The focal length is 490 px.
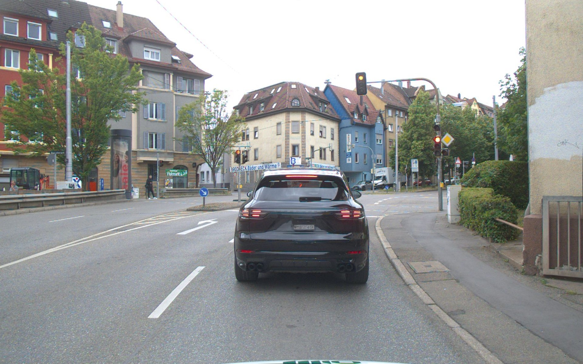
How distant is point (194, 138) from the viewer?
5428 cm

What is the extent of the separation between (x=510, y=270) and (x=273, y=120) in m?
66.3

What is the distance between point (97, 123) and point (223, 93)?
23605 mm

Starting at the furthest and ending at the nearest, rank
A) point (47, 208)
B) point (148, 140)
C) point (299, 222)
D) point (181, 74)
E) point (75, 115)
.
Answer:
1. point (181, 74)
2. point (148, 140)
3. point (75, 115)
4. point (47, 208)
5. point (299, 222)

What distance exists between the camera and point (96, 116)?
2956 centimetres

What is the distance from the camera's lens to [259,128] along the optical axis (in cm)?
7565

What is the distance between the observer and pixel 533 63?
7.49 m

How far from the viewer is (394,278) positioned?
24.9 ft

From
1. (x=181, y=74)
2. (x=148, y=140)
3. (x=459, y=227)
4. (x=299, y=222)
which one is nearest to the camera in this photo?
(x=299, y=222)

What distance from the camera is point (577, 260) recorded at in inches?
276

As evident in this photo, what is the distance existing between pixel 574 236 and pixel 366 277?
3.00 meters

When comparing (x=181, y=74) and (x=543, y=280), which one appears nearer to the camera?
(x=543, y=280)

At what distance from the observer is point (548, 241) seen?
23.5ft

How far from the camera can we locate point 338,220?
656 centimetres

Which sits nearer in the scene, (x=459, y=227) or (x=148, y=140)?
(x=459, y=227)

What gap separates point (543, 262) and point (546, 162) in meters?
1.42

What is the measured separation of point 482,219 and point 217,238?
6197mm

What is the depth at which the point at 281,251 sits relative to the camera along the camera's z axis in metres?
6.57

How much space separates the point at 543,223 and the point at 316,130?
66.6 m

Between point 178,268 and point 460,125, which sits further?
point 460,125

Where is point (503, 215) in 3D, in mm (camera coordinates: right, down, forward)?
(4067, 685, 9605)

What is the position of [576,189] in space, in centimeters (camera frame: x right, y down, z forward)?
(409, 15, 715)

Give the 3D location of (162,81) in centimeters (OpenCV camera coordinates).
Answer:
(-1520, -1057, 5576)
